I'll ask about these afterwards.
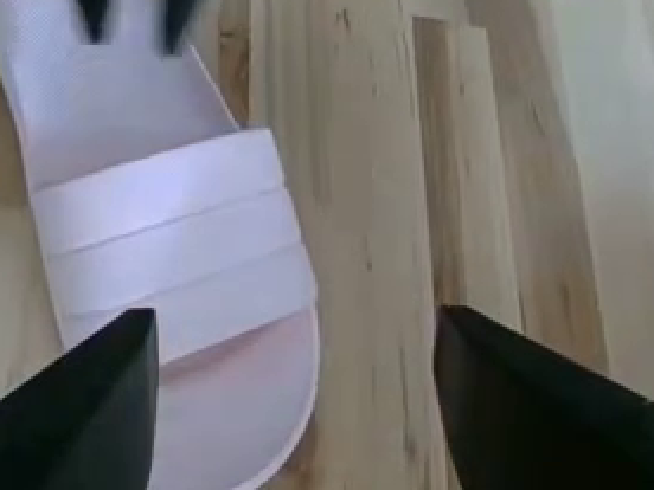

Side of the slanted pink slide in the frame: left.
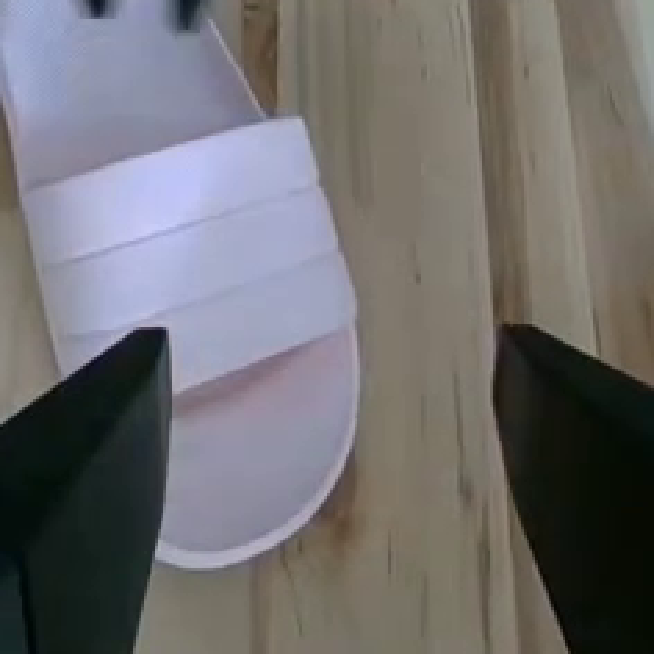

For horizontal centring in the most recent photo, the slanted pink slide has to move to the right.
